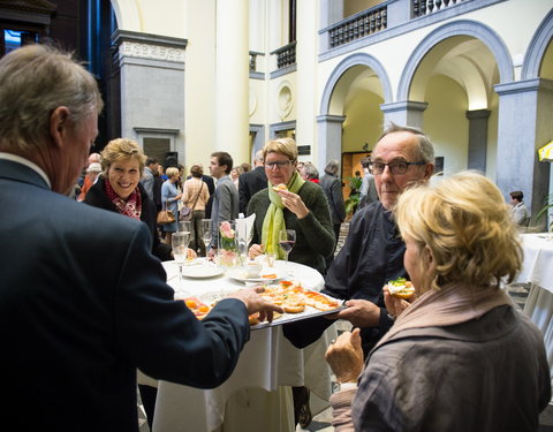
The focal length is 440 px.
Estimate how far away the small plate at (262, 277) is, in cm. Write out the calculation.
Edges: (226, 275), (286, 279)
Real span ≈ 31.3 cm
Span in the image = √((286 - 226)² + (279 - 275)²) = 60 px
Distance = focal length × real span / span in the image = 440 × 31.3 / 60 = 229.5 cm
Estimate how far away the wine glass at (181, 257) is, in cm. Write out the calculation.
Edges: (180, 231), (180, 277)
Real span ≈ 23.0 cm
Span in the image = 277 - 231 = 46 px
Distance = focal length × real span / span in the image = 440 × 23.0 / 46 = 220.0 cm
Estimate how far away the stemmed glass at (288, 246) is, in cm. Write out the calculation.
Edges: (288, 229), (285, 260)
Real span ≈ 17.7 cm
Span in the image = √((288 - 285)² + (260 - 229)²) = 31 px
Distance = focal length × real span / span in the image = 440 × 17.7 / 31 = 251.2 cm
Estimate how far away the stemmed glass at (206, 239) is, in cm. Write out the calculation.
Edges: (205, 218), (207, 256)
Real span ≈ 23.7 cm
Span in the image = √((207 - 205)² + (256 - 218)²) = 38 px
Distance = focal length × real span / span in the image = 440 × 23.7 / 38 = 274.4 cm
